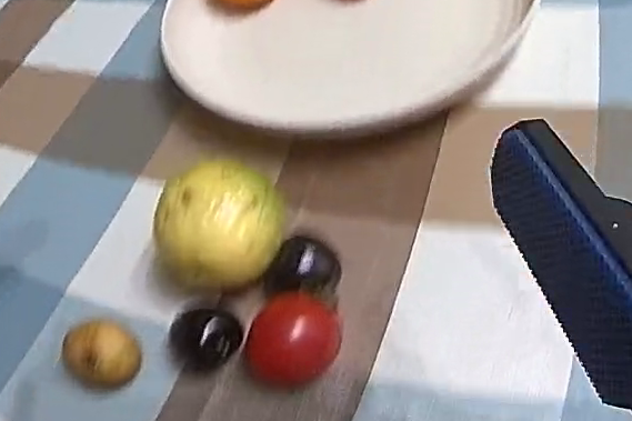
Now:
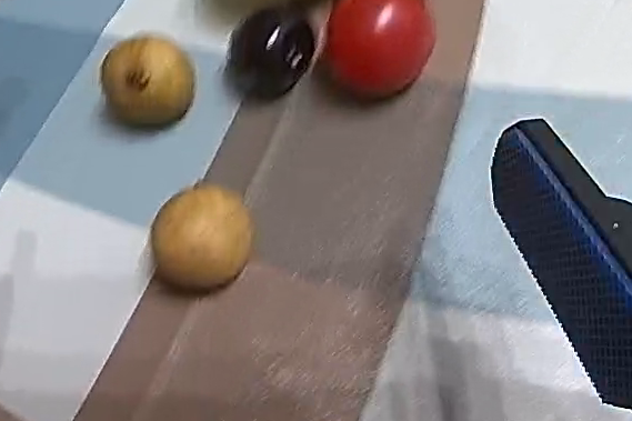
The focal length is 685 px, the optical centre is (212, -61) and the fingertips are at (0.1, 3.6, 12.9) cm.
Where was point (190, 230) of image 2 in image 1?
out of view
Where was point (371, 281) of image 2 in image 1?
out of view
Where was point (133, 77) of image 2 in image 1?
[89, 357]
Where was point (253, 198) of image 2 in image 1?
out of view
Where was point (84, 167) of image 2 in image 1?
[50, 411]
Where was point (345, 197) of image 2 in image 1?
out of view
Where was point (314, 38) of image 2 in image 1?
[241, 332]
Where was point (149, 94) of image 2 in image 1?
[102, 368]
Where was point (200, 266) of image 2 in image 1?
out of view
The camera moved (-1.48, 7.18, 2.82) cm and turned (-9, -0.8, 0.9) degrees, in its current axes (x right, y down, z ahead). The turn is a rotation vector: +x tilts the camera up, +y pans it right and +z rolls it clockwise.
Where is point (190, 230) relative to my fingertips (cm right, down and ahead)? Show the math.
In image 1: out of view, so can't triangulate
Depth by eye ≈ 15.0 cm
Right of the camera ≈ -0.5 cm
Down from the camera ≈ 6.8 cm
From the fingertips = (right, down, depth) - fingertips = (-0.5, 6.8, 15.0) - (0.1, 3.6, 12.9) = (-0.6, 3.2, 2.1) cm
Is that point where the fingertips would close? no
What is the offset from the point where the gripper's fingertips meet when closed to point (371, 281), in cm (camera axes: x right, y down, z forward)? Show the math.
In image 1: out of view, so can't triangulate
Depth by eye ≈ 14.7 cm
Right of the camera ≈ 3.8 cm
Down from the camera ≈ 8.2 cm
From the fingertips = (right, down, depth) - fingertips = (3.8, 8.2, 14.7) - (0.1, 3.6, 12.9) = (3.7, 4.6, 1.8) cm
Is that point where the fingertips would close? no
